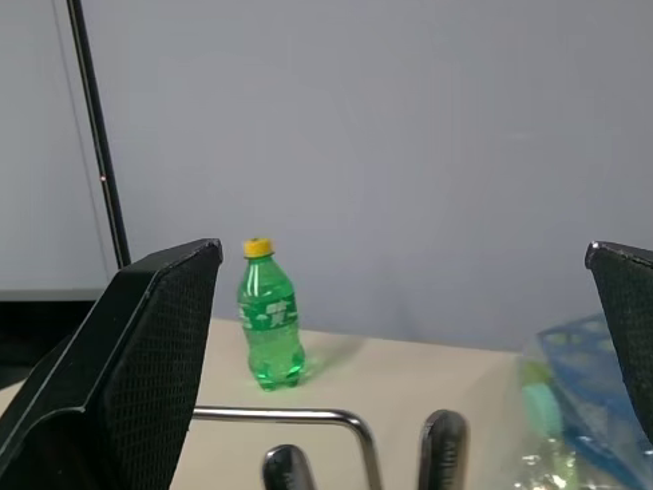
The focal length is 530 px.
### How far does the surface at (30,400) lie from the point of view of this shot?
5.8 cm

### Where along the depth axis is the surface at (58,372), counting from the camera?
6.1 cm

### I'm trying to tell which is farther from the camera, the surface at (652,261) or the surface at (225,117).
The surface at (225,117)

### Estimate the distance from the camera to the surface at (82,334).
6.5 cm

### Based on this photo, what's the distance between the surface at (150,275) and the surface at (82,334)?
1.3 cm

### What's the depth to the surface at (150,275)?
7.6 cm

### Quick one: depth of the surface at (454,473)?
16.0 cm

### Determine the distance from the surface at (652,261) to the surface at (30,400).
8.9 cm

